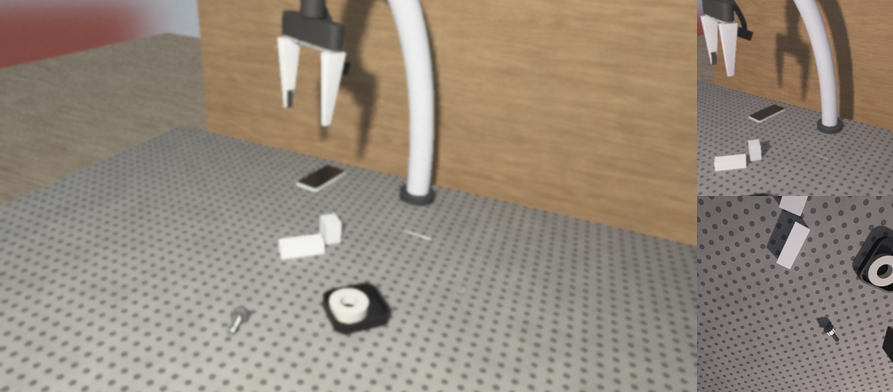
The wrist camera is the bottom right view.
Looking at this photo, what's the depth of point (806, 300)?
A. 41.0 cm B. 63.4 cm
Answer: A. 41.0 cm
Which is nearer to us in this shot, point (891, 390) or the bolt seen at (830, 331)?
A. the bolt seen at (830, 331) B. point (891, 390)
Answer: A. the bolt seen at (830, 331)
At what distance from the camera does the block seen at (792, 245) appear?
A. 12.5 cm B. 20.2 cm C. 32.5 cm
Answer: C. 32.5 cm
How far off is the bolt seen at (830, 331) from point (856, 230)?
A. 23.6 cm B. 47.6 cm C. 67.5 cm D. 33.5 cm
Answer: A. 23.6 cm
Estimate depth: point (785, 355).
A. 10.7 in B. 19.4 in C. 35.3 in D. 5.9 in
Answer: B. 19.4 in
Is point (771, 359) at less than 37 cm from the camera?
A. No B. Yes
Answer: A. No
